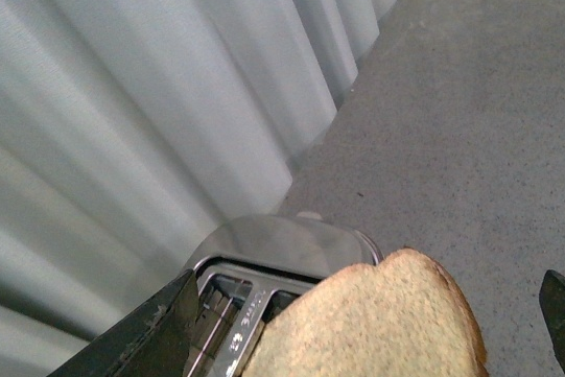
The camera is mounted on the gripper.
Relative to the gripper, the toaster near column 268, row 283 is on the left.
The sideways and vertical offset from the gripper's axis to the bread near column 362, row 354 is 0.007 m right and 0.075 m down.
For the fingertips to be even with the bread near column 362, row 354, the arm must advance 0.038 m.
